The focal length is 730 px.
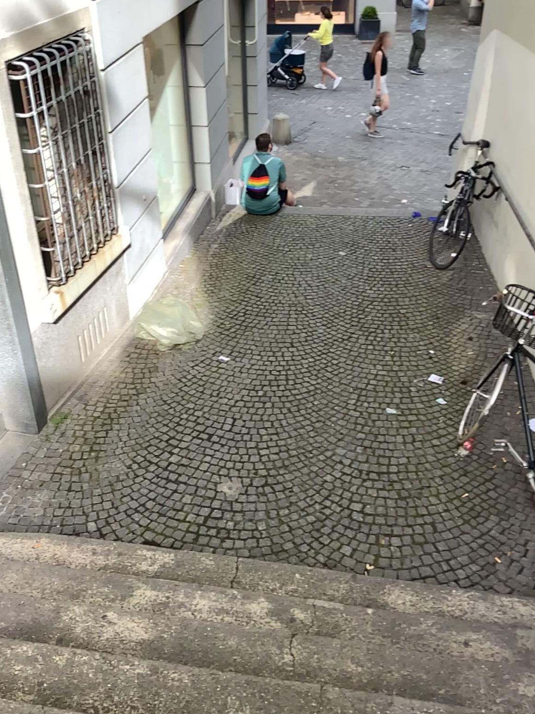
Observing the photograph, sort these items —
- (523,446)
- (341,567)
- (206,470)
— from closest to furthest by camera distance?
(341,567) → (523,446) → (206,470)

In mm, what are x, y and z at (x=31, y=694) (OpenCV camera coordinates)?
(-776, 1106, 2455)

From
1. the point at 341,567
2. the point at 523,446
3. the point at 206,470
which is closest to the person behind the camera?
the point at 341,567

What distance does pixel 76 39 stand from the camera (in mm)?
4419

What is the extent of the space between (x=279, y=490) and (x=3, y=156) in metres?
2.41

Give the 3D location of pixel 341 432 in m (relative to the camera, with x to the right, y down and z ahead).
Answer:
(0.48, 0.49, 4.77)

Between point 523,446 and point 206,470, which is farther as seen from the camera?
point 206,470

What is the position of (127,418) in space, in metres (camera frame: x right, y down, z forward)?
(-0.93, 0.41, 4.86)

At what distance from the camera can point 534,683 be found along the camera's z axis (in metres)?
2.73

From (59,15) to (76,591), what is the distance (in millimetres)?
3215

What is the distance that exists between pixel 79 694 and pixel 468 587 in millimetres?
1960

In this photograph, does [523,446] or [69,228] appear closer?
[523,446]

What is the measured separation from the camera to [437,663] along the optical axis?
2.79m

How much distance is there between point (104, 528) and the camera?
4.00 m

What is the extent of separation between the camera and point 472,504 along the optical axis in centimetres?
420

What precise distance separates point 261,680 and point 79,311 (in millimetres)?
2987

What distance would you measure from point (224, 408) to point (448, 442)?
4.87ft

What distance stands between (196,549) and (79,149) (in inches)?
101

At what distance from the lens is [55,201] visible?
14.4 ft

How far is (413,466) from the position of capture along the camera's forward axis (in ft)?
14.7

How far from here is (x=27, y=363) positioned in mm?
4489

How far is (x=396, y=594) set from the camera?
3349 mm

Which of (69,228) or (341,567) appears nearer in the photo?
(341,567)
